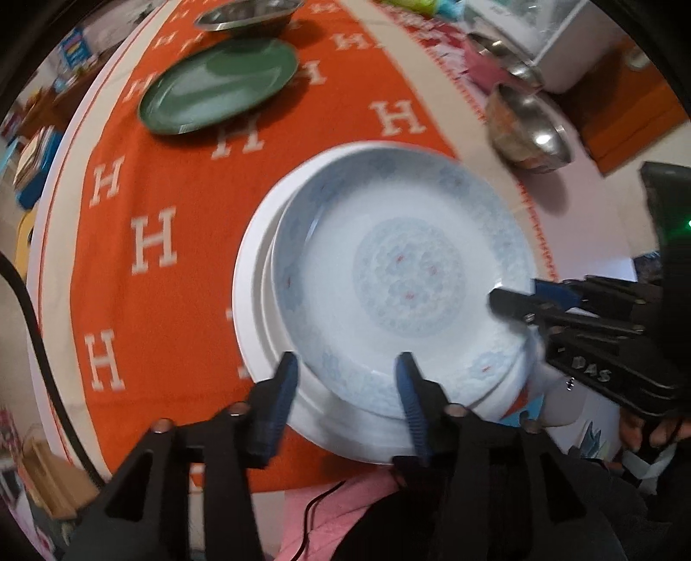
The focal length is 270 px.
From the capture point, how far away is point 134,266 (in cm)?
16.0

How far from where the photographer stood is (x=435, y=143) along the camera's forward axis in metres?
0.211

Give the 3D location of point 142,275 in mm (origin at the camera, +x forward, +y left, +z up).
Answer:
(160, 153, 14)

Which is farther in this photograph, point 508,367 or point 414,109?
point 414,109

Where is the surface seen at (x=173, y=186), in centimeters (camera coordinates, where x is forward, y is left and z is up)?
(17.5, 14.1, 8.8)

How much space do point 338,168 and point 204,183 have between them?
0.358ft

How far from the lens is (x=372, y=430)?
5.93 inches

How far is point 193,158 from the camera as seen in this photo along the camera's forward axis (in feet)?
0.594

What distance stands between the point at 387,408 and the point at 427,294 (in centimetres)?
8.1

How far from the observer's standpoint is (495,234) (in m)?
0.178

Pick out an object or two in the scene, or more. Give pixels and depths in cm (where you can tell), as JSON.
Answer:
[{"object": "green plate", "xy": [220, 84], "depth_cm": 19.5}, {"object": "blue-patterned white plate", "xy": [401, 276], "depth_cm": 17.6}, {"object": "shallow steel dish", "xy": [245, 17]}, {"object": "larger plain white plate", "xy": [255, 314], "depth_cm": 15.0}]

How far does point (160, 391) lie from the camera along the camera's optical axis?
0.487 ft

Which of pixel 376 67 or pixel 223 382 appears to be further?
pixel 376 67

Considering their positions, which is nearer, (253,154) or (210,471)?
(210,471)

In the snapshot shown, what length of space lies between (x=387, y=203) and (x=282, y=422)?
158 millimetres

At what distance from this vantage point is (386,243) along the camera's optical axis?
179 mm

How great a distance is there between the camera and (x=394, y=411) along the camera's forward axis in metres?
0.140

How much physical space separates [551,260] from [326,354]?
237 mm
